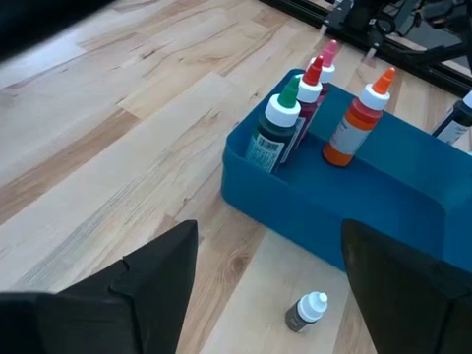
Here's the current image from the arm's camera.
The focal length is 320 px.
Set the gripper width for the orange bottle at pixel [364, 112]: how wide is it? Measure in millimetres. 32 millimetres or so.
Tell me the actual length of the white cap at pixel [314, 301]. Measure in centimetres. I make the white cap at pixel [314, 301] about 2.4 centimetres.
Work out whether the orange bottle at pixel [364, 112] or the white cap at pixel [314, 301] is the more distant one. The orange bottle is deeper.
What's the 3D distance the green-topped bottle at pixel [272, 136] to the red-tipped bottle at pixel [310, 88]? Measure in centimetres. Around 6.1 centimetres, point to point.
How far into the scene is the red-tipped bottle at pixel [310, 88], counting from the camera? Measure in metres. 0.290 metres.
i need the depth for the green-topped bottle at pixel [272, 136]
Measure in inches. Roughly 10.7 inches from the viewpoint.
